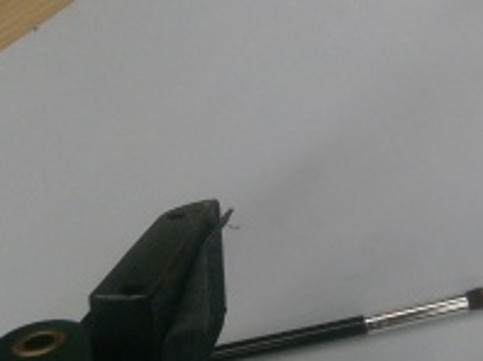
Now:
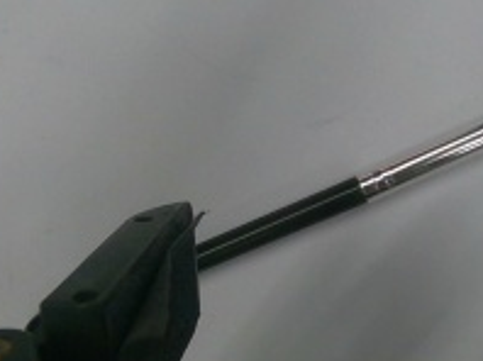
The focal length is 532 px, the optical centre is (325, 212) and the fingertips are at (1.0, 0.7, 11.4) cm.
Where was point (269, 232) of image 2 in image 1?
[294, 341]
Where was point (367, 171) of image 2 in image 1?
[370, 313]
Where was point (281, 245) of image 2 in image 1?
[301, 352]
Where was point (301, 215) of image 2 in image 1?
[319, 333]
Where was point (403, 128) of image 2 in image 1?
[399, 290]
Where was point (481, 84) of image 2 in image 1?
[449, 275]
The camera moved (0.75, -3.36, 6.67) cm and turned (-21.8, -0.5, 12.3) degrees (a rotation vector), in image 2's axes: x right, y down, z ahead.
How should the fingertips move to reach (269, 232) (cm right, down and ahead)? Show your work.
Match in image 1: (294, 341)
Lens distortion: small
With the camera's turn undone = (294, 341) rotated by (21.8, 0.5, -12.3) degrees = (305, 140)
Parallax in y = 140 - 232 = -92 px
Pixels from centre = 140 - 212 = -72 px
Depth = (focal length × move down - pixels from centre × move ahead) / parallax = (532 × (-3.36) - (-72) × 6.67) / (-92) = (-1787.52 - (-480.24)) / (-92) = -1307.28 / (-92) = 14.2 cm
Right of the camera = (x - centre x) × depth / focal length = (269 - 325) × 14.2 / 532 = -1.5 cm
Down from the camera = (y - centre y) × depth / focal length = (232 - 212) × 14.2 / 532 = 0.5 cm
From the fingertips = (right, down, depth) - fingertips = (-1.5, 0.5, 14.2) - (1.0, 0.7, 11.4) = (-2.5, -0.2, 2.8) cm
Between the fingers? no
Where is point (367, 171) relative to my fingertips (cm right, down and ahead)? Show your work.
Match in image 1: (370, 313)
Lens distortion: small
With the camera's turn undone = (370, 313) rotated by (21.8, 0.5, -12.3) degrees = (374, 97)
Parallax in y = 97 - 171 = -74 px
Pixels from centre = 97 - 212 = -115 px
Depth = (focal length × move down - pixels from centre × move ahead) / parallax = (532 × (-3.36) - (-115) × 6.67) / (-74) = (-1787.52 - (-767.05)) / (-74) = -1020.47 / (-74) = 13.8 cm
Right of the camera = (x - centre x) × depth / focal length = (367 - 325) × 13.8 / 532 = 1.1 cm
Down from the camera = (y - centre y) × depth / focal length = (171 - 212) × 13.8 / 532 = -1.1 cm
From the fingertips = (right, down, depth) - fingertips = (1.1, -1.1, 13.8) - (1.0, 0.7, 11.4) = (0.1, -1.8, 2.4) cm
Between the fingers? no
